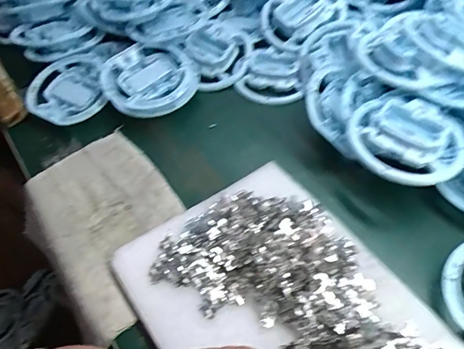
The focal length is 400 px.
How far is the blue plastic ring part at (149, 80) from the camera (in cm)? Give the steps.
Edges: (99, 80), (199, 80)
True size ≈ 11.9 cm
Size in pixels = 199 - 99 = 100 px
Distance from the camera = focal length · true size / size in pixels = 400 · 11.9 / 100 = 47.6 cm
